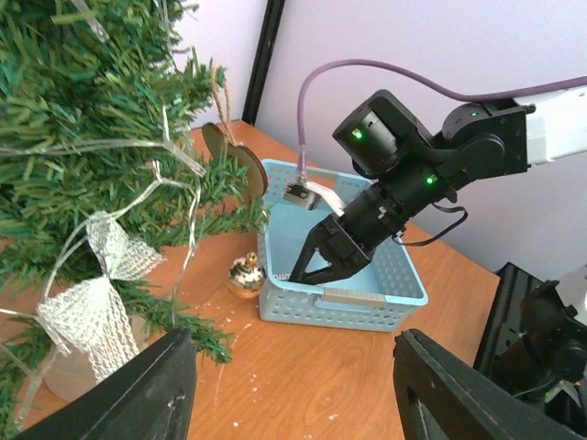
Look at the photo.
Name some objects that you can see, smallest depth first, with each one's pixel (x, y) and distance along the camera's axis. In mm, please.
1. green artificial christmas tree: [71, 76], 171 mm
2. white string light: [93, 145], 178 mm
3. white lace bow: [90, 315], 198 mm

